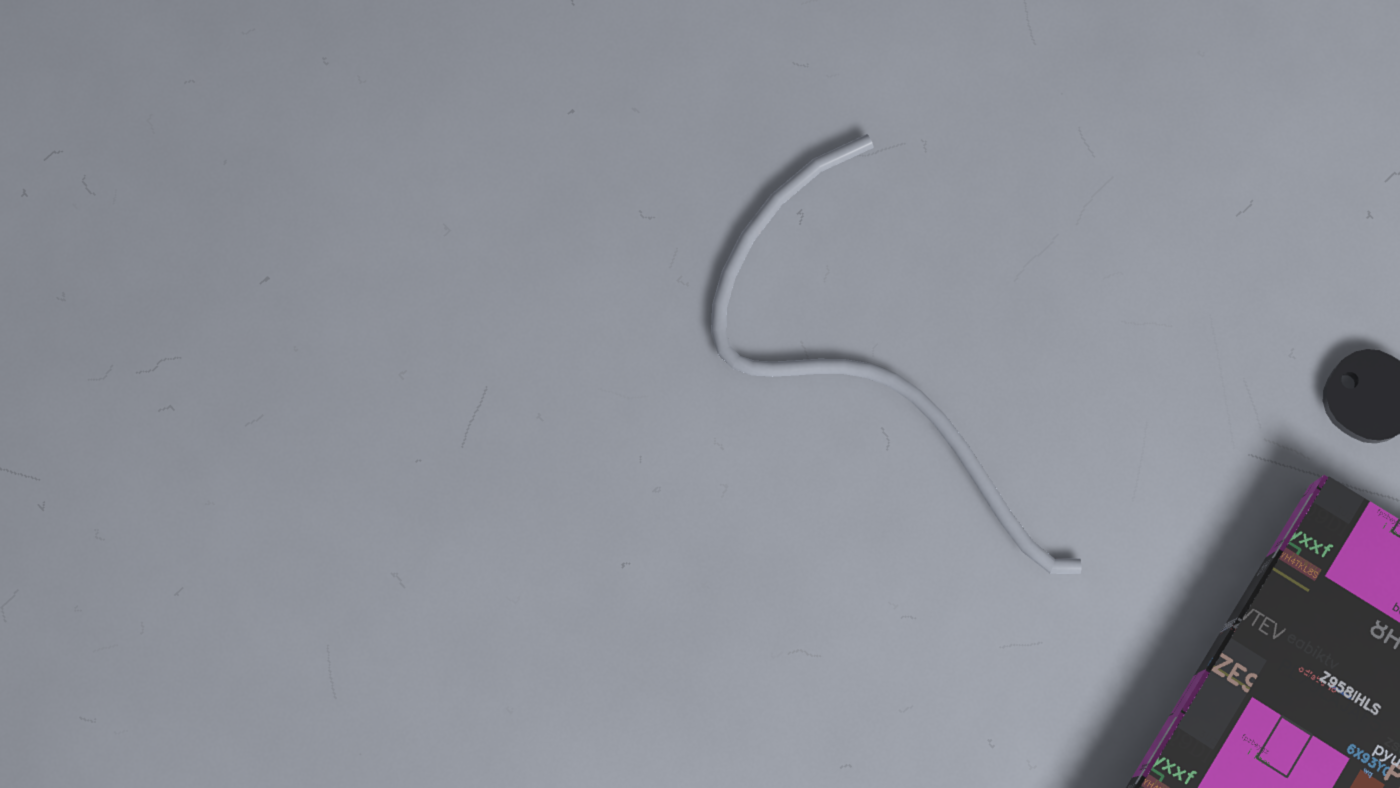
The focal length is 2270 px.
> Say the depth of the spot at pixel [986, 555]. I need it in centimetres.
The spot at pixel [986, 555] is at a depth of 52.0 cm.
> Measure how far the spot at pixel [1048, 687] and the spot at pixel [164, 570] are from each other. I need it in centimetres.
The distance from the spot at pixel [1048, 687] to the spot at pixel [164, 570] is 20.4 cm.
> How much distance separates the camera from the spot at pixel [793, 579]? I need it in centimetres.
The spot at pixel [793, 579] has a depth from the camera of 51.9 cm.
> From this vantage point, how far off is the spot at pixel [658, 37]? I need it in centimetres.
The range from the camera to the spot at pixel [658, 37] is 54.8 cm.
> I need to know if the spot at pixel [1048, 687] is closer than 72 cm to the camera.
Yes.
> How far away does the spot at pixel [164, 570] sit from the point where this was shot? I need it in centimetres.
From the viewpoint of this photo, the spot at pixel [164, 570] is 52.3 cm away.
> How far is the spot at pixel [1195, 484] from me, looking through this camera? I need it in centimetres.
The picture puts the spot at pixel [1195, 484] at a depth of 52.2 cm.
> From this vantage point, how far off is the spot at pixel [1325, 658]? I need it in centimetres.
The depth of the spot at pixel [1325, 658] is 49.9 cm.
